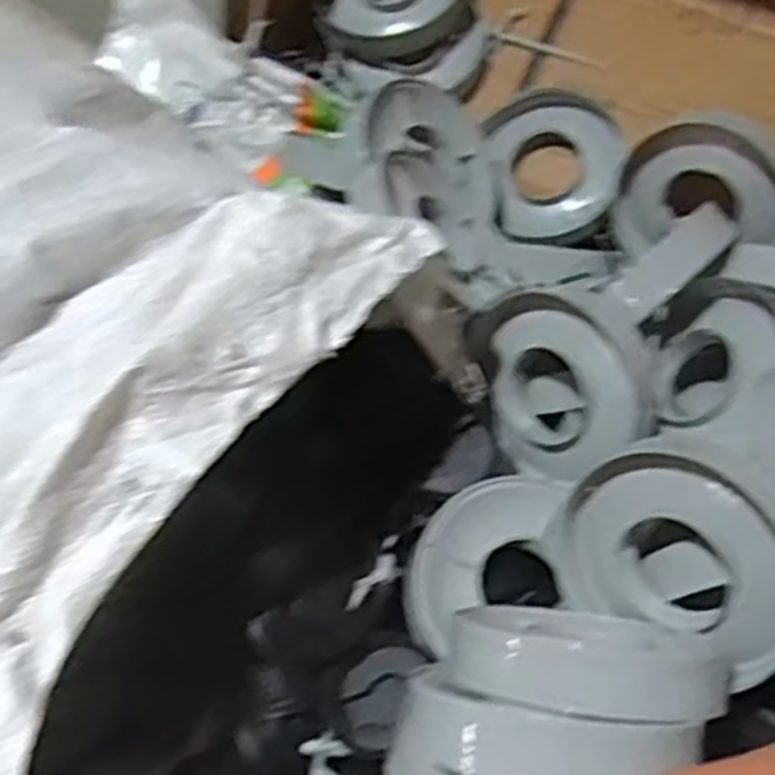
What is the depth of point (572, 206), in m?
0.899
